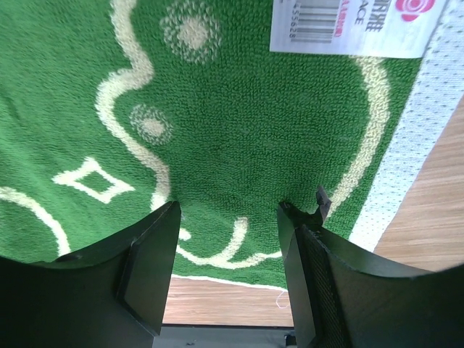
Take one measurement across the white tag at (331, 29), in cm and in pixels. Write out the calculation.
Real span ~ 4.9 cm
Endpoints: (271, 29), (433, 29)
Span in pixels = 433 - 271 = 162 px
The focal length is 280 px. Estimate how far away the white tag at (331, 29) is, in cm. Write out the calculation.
Distance from the camera = focal length * real span / span in pixels = 280 * 4.9 / 162 = 8.5 cm
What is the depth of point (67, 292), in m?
0.051
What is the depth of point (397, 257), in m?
0.164
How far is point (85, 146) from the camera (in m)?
0.142
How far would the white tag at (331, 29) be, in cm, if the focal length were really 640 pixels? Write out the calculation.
Distance from the camera = focal length * real span / span in pixels = 640 * 4.9 / 162 = 19.4 cm
